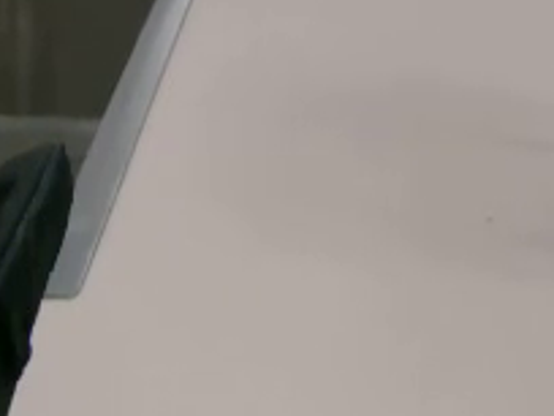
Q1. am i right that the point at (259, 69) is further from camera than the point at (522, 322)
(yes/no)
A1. yes

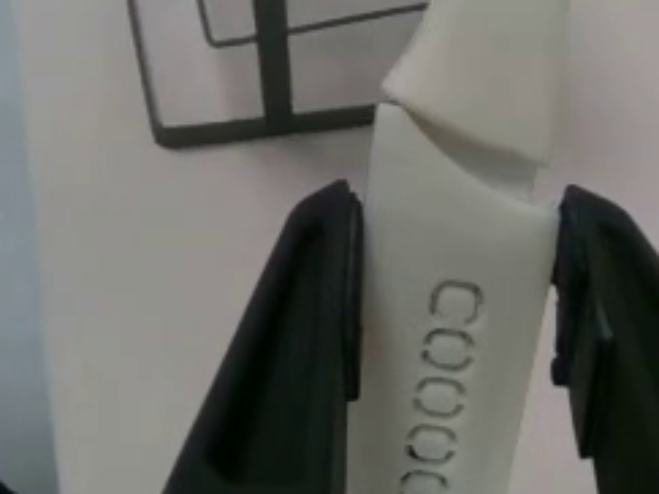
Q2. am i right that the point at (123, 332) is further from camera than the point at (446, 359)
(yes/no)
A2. yes

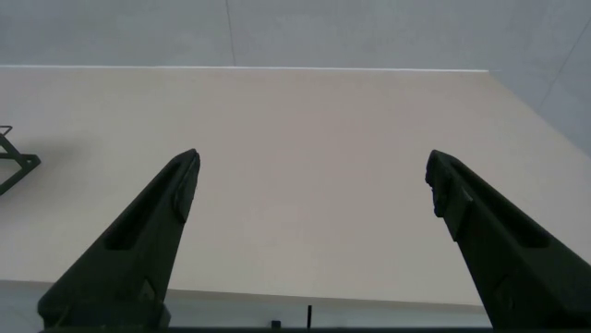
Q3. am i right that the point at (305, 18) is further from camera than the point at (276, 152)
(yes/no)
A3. yes

